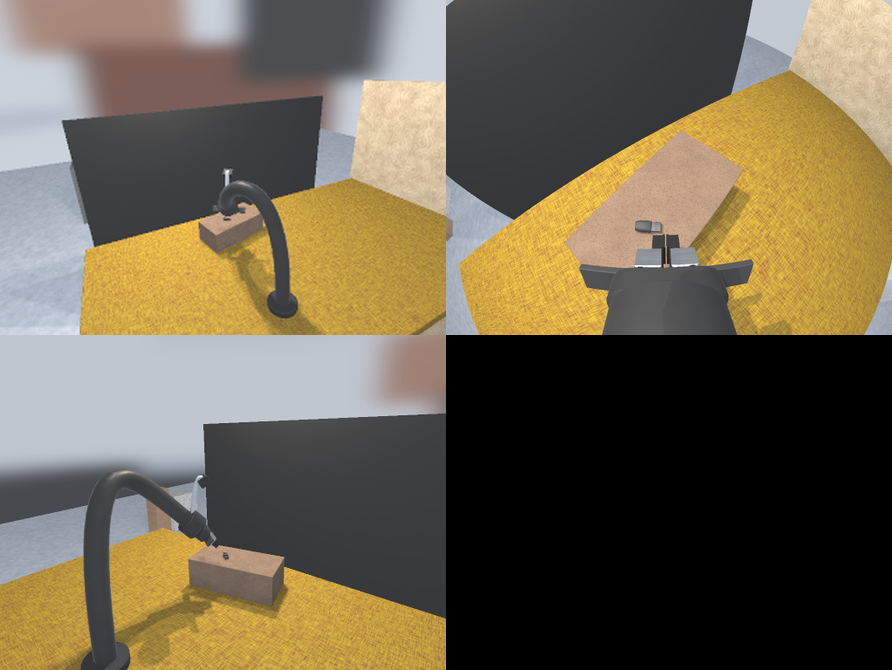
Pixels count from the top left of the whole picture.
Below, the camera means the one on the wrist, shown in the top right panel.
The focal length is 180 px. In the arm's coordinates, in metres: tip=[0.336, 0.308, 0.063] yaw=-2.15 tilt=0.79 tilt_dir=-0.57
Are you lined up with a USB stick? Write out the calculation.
USB stick: at (647, 226)
Where the gripper would land if lowered straight down: (666, 249)
Offset right in the picture ≈ -0.022 m
Offset up in the picture ≈ 0.028 m
Picture right, in the arm's axes = (cos(yaw), sin(yaw)) = (cos(-2.15), sin(-2.15)) = (-0.547, -0.837)
Picture up, in the arm's axes = (-sin(yaw), cos(yaw)) = (0.837, -0.547)
Move = offset right × picture right + offset up × picture up = -0.022 × (-0.547, -0.837) + 0.028 × (0.837, -0.547) = (0.035, 0.003) m
Goal = tip + move = (0.336, 0.308) + (0.035, 0.003) = (0.371, 0.311) m
Length of the move = √(0.035² + 0.003²) = 0.035 m
Lined up (within 0.02 m)? 0.035 ≥ 0.02, so no
